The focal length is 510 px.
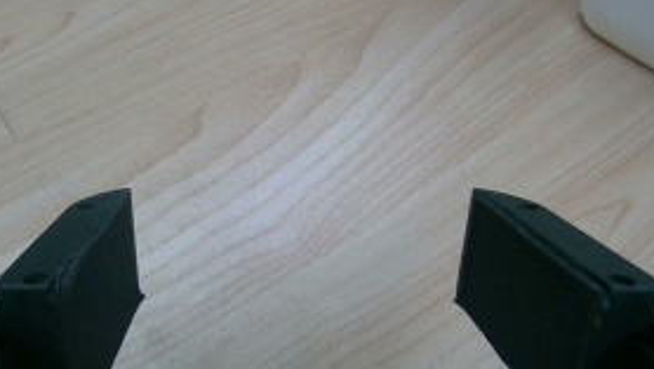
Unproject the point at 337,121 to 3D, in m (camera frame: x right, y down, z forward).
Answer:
(0.004, -0.025, 0.211)

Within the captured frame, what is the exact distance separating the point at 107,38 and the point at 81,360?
19.6 cm

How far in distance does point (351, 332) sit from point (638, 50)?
7.19 inches

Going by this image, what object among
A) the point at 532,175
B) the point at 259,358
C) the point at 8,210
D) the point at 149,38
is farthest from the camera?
the point at 149,38

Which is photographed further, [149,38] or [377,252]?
[149,38]

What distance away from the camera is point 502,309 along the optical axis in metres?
0.10

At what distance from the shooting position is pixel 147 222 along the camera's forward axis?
174 millimetres

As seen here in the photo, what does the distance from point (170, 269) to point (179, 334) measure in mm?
24

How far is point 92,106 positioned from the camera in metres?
0.20

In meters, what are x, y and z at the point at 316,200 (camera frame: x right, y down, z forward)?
(-0.004, 0.006, 0.186)

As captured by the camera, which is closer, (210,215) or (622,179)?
(210,215)

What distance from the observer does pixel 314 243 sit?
0.575 ft

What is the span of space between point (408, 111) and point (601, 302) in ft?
0.49

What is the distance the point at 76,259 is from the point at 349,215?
119mm

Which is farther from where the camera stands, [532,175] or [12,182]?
[532,175]

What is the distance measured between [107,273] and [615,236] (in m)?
0.17

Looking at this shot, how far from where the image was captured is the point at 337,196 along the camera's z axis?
0.19m

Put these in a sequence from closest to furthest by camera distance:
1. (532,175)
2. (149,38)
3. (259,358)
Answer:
(259,358) < (532,175) < (149,38)

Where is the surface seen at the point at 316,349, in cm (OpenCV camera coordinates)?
(-0.3, 5.0, 15.3)

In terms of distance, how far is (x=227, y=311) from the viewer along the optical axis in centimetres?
15.7

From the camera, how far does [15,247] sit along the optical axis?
0.531 ft

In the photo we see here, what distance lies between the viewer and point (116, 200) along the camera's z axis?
97 millimetres

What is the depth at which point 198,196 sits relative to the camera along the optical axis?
182 mm
